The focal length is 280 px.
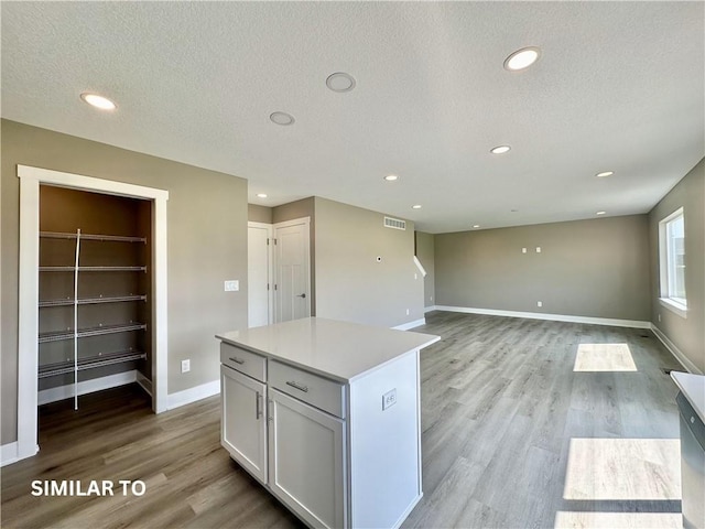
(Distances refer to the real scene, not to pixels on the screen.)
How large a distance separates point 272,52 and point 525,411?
11.2ft

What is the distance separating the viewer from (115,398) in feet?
9.93

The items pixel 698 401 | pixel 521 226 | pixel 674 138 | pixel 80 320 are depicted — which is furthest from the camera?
pixel 521 226

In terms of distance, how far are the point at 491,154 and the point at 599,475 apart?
261cm

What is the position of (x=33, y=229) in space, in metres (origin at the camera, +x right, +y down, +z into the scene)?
(-2.40, -0.26, 2.13)

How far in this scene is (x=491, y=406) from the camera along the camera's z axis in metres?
2.76

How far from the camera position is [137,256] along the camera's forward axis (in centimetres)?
355

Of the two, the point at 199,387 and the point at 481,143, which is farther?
the point at 199,387

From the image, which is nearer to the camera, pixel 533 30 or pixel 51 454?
pixel 533 30

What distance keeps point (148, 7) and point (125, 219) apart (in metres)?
3.11

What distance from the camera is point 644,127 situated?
87.4 inches

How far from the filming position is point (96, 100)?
1.84 metres

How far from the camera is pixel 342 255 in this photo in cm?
473

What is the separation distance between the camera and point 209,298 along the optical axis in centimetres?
311

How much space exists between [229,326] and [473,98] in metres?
3.21

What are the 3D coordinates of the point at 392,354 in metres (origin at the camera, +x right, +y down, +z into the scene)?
(0.21, 0.46, 1.45)

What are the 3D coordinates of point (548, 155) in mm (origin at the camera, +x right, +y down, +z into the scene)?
(1918, -1065, 2775)

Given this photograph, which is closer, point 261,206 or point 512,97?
point 512,97

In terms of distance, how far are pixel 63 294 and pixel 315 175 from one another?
9.93ft

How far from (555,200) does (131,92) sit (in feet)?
18.1

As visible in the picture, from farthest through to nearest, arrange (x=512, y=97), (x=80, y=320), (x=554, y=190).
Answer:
1. (x=554, y=190)
2. (x=80, y=320)
3. (x=512, y=97)

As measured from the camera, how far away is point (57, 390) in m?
2.97

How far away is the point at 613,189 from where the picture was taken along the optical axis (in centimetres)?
401
